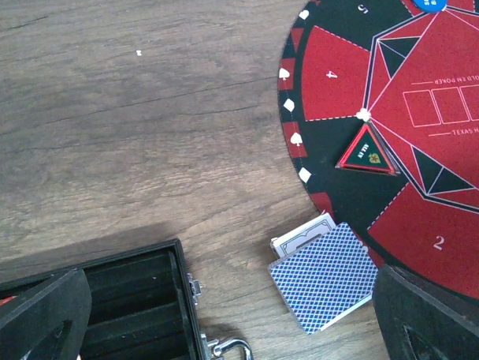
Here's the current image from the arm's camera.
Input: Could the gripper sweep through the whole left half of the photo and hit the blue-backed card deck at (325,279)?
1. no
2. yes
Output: 1
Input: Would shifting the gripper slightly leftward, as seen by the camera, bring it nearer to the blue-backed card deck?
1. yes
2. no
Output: 2
